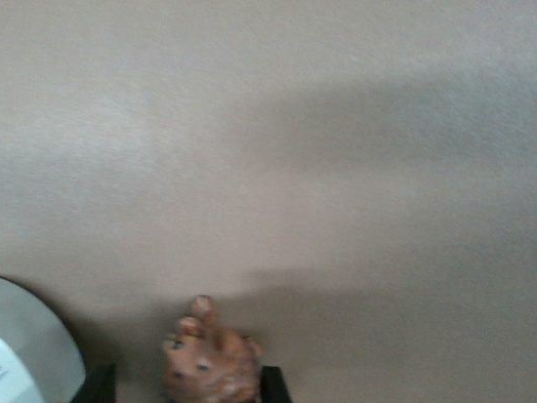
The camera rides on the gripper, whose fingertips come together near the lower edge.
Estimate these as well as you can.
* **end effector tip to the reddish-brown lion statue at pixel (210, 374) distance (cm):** 4.6
